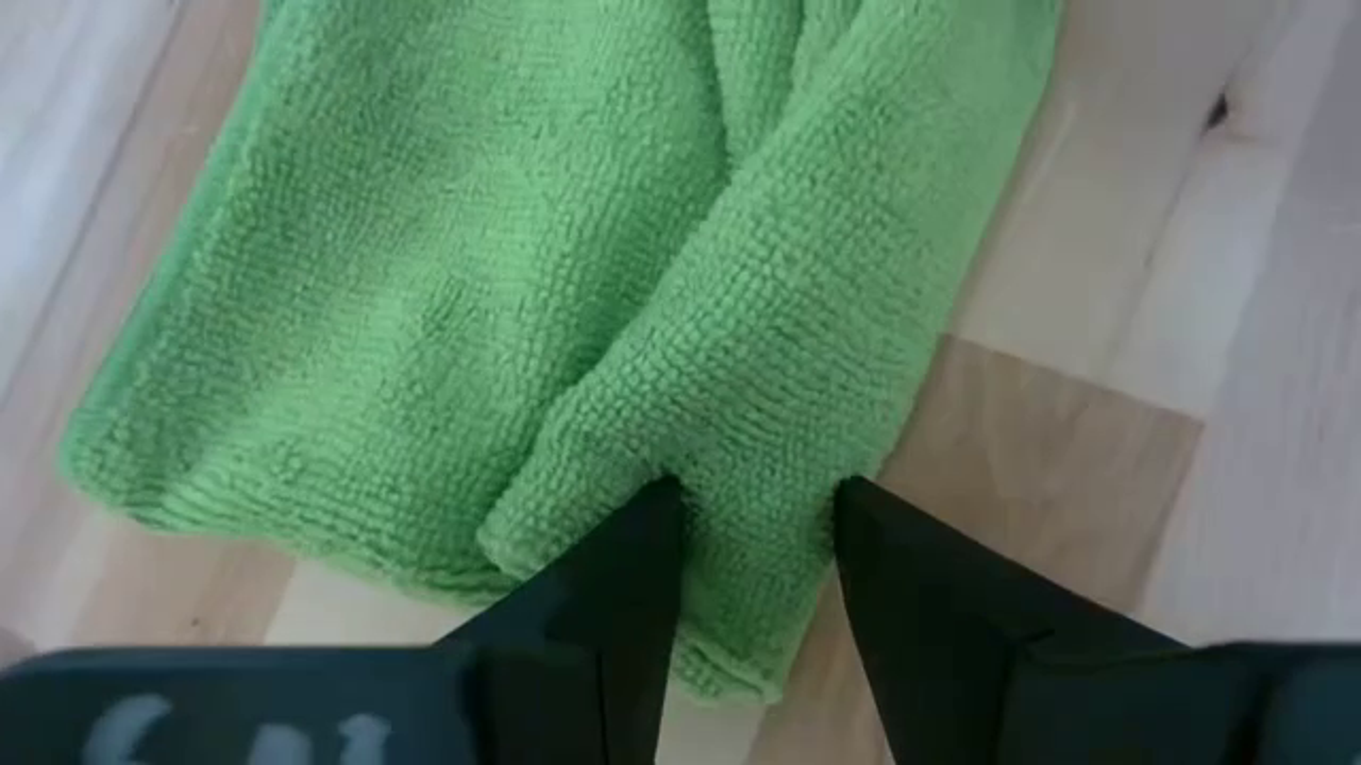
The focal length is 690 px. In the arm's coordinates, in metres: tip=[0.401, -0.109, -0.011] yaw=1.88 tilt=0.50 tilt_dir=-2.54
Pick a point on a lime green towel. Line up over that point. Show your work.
Lime green towel: pixel (564, 264)
Where the gripper would land: (750, 509)
Error right in the picture ≈ -0.030 m
Error up in the picture ≈ 0.039 m
Picture right, in the arm's axes = (cos(yaw), sin(yaw)) = (cos(1.88), sin(1.88)) = (-0.304, 0.953)
Picture up, in the arm's axes = (-sin(yaw), cos(yaw)) = (-0.953, -0.304)
Move = error right · picture right + error up · picture up = -0.030 · (-0.304, 0.953) + 0.039 · (-0.953, -0.304) = (-0.028, -0.040) m
Goal = tip + move = (0.401, -0.109) + (-0.028, -0.040) = (0.373, -0.149) m
Length of the move = √((-0.028)² + (-0.040)²) = 0.049 m
Lined up before moving (within 0.02 m)? 0.049 ≥ 0.02, so no
